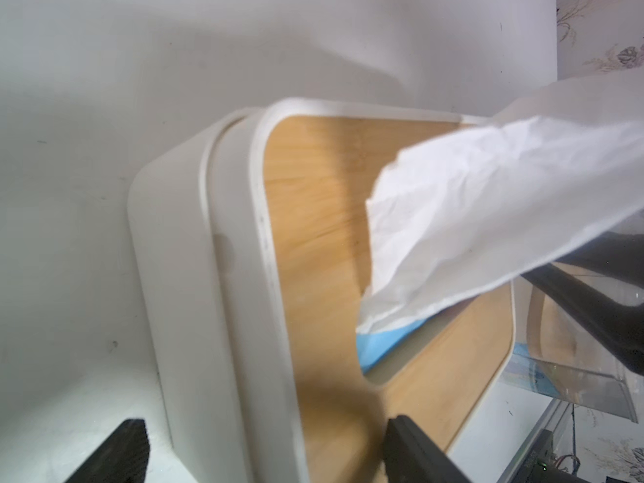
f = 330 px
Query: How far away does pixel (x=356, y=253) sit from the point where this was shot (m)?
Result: 0.09 meters
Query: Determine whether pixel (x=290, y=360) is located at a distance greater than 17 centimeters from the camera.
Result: nope
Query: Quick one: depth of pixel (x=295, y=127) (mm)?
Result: 75 millimeters
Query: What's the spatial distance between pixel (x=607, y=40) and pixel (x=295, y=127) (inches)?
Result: 34 inches
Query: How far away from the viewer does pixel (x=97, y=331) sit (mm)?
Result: 102 millimeters
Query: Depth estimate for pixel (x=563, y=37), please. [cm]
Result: 74 centimeters
